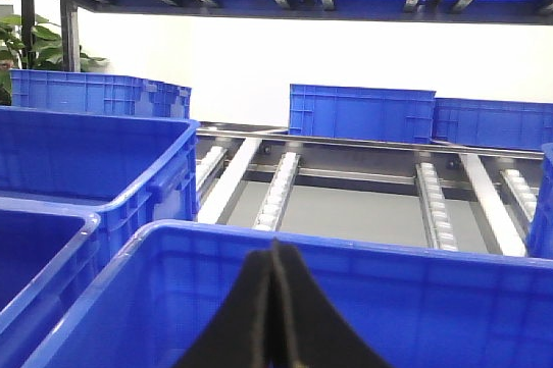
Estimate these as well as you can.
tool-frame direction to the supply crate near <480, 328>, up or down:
down
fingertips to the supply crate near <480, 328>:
17.6 inches
